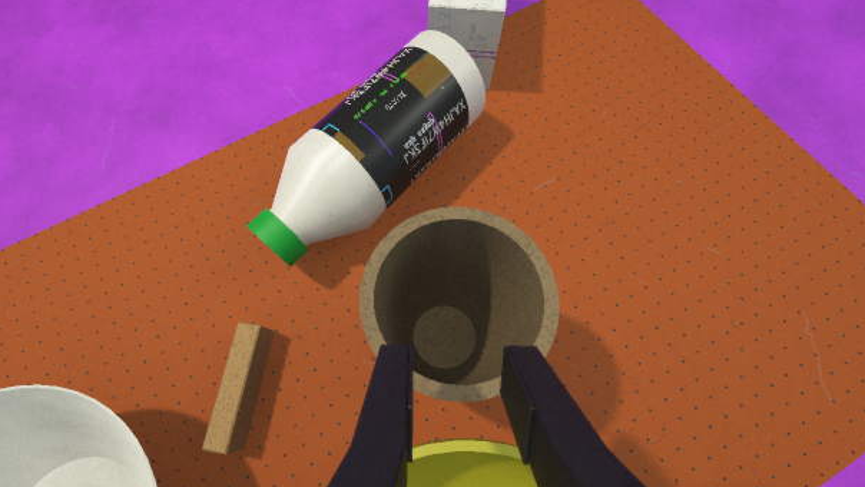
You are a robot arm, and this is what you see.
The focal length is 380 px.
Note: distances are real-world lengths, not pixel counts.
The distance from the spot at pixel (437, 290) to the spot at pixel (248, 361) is 9.9 cm.
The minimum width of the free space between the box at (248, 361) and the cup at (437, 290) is 6.7 cm.
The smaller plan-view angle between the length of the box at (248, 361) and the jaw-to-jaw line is 83 degrees.
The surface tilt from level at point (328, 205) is 51 degrees.
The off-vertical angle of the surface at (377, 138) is 64 degrees.
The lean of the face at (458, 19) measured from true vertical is 0 degrees.
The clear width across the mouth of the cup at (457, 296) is 5.2 cm.
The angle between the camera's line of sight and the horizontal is 68 degrees.
